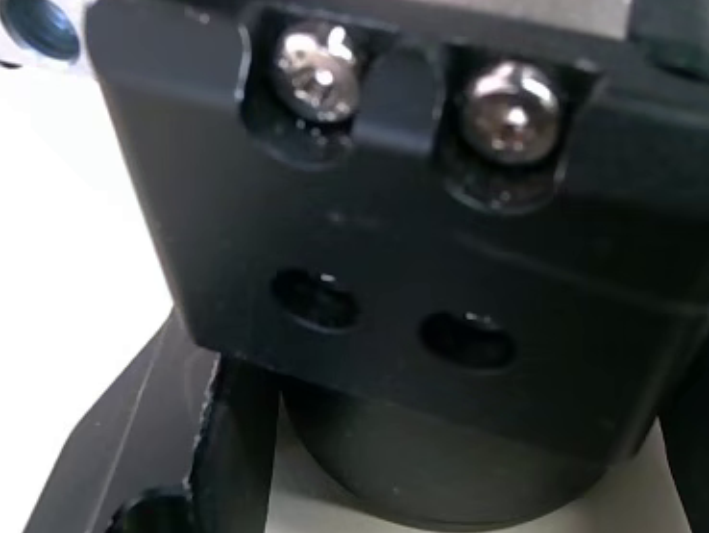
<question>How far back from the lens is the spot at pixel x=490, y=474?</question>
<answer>approximately 7.2 cm</answer>
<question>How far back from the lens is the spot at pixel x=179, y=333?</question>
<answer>approximately 7.4 cm</answer>
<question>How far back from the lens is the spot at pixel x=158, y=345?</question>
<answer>approximately 7.2 cm</answer>
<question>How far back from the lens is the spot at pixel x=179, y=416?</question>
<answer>approximately 6.5 cm</answer>
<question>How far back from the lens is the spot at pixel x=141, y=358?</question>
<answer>approximately 7.1 cm</answer>
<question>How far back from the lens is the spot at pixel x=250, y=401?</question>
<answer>approximately 7.4 cm</answer>
